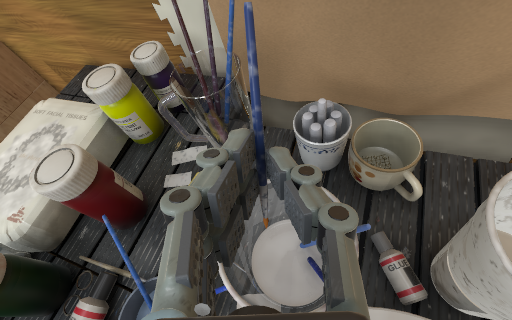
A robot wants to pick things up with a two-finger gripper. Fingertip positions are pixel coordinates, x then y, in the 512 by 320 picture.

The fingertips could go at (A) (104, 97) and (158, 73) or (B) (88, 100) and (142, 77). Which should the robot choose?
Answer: B

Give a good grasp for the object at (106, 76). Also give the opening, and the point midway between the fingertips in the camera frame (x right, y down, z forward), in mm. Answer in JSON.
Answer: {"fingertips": [[91, 110], [138, 77]], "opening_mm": 84, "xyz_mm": [-210, -100, 385]}

